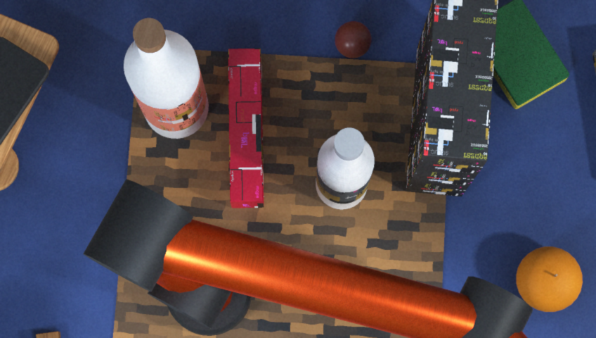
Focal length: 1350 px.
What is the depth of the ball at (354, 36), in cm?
153.7
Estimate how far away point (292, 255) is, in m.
1.286
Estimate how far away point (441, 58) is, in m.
1.368
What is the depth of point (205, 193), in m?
1.561
